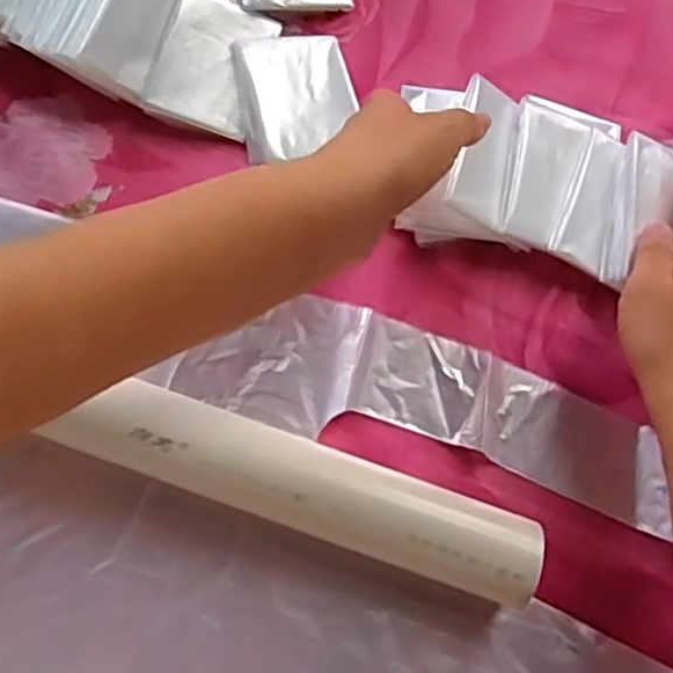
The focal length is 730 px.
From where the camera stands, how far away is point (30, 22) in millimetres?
387

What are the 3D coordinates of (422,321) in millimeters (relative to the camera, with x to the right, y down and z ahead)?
(47, -12, 409)

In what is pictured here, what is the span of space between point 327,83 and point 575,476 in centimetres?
25.9

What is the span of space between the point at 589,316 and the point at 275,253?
0.220 meters

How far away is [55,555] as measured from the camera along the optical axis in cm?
36.9

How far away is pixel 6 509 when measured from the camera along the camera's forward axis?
37.2 centimetres

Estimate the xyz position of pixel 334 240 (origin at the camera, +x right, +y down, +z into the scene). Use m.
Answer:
(-0.001, -0.040, 0.287)

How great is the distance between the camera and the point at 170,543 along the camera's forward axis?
375 mm

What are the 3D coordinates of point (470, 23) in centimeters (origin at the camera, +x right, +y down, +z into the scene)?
(8.7, -20.6, 45.0)

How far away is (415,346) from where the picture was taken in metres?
0.404

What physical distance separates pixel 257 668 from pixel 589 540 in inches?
6.77

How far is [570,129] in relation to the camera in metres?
0.416

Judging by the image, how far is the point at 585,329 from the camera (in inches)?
16.45

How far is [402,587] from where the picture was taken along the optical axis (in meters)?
0.378

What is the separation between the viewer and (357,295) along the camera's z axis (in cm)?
40.7

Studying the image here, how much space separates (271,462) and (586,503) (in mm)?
166
